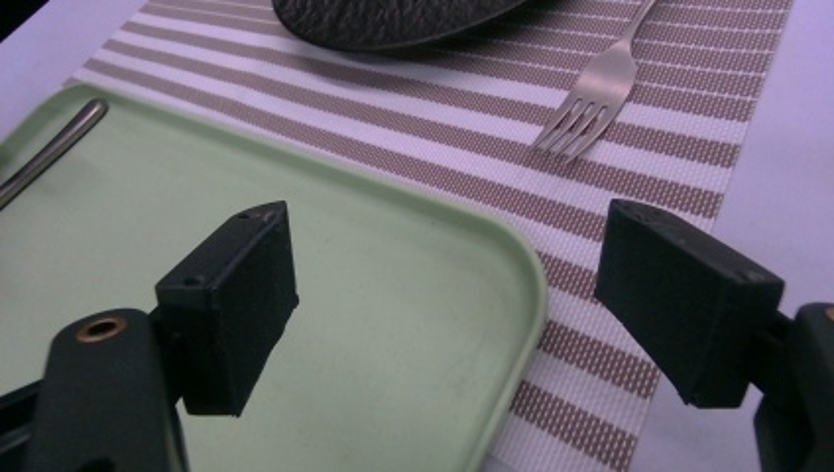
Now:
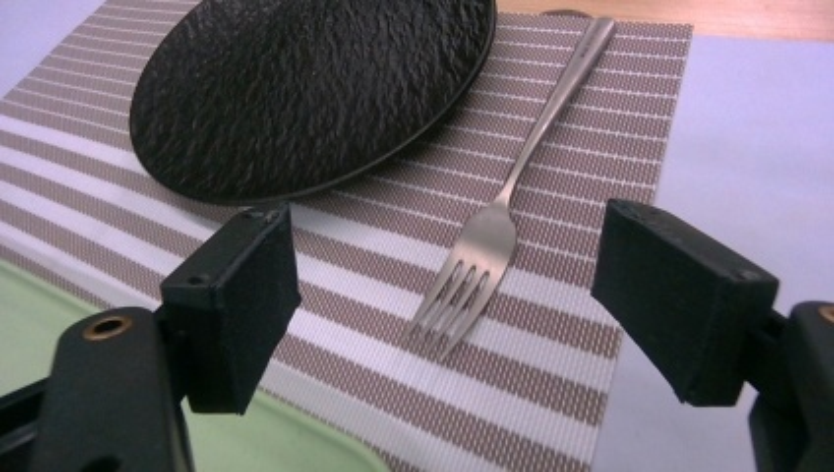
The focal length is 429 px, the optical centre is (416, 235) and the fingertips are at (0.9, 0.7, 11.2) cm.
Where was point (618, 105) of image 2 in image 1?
out of view
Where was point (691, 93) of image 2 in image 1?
out of view
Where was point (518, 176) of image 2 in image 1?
[634, 32]
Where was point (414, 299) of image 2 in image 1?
[534, 129]
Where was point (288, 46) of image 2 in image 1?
out of view
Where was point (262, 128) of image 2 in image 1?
[388, 3]
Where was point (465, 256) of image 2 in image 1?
[583, 95]
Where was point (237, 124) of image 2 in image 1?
[365, 1]
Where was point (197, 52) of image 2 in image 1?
out of view
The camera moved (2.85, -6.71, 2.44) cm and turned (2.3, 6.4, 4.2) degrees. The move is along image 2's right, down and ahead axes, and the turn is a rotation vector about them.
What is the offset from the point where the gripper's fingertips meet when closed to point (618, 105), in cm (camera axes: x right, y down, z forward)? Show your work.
In image 1: out of view, so can't triangulate
Depth ≈ 19.4 cm
Right of the camera = (x - centre x) · depth / focal length = (618 - 416) · 19.4 / 429 = 9.1 cm
Down from the camera = (y - centre y) · depth / focal length = (105 - 235) · 19.4 / 429 = -5.9 cm
Offset = (right, down, depth) - fingertips = (9.1, -5.9, 19.4) - (0.9, 0.7, 11.2) = (8.2, -6.6, 8.2) cm
Is that point where the fingertips would close? no
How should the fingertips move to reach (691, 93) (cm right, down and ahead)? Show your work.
In image 1: out of view, so can't triangulate
Depth ≈ 18.8 cm
Right of the camera ≈ 12.2 cm
Down from the camera ≈ -6.3 cm
Offset = (right, down, depth) - fingertips = (12.2, -6.3, 18.8) - (0.9, 0.7, 11.2) = (11.3, -7.0, 7.6) cm
Is that point where the fingertips would close? no
